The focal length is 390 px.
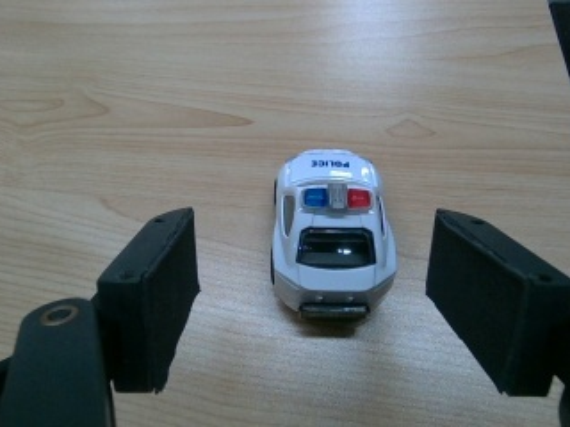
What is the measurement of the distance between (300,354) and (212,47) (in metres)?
0.17

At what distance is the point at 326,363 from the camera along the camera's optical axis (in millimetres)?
131

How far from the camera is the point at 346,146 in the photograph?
0.574 ft

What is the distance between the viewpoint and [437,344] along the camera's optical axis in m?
0.13

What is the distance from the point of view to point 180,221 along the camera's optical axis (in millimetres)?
91

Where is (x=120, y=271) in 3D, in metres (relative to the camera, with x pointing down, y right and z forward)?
(0.010, -0.030, 0.069)

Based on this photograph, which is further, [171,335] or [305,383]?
[305,383]

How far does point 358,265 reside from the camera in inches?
4.69

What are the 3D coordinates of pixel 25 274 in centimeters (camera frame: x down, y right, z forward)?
(2.4, -10.2, 14.9)

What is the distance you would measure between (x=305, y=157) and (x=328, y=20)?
0.11 meters

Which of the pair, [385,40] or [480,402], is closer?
[480,402]

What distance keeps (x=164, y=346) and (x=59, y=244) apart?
10.6 centimetres

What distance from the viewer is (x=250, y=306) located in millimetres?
141

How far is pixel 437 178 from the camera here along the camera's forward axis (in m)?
0.17

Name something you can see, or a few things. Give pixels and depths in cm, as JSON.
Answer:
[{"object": "counter", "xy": [123, 107], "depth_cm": 19.1}]

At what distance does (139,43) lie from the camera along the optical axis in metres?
0.21

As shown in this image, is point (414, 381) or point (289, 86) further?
point (289, 86)
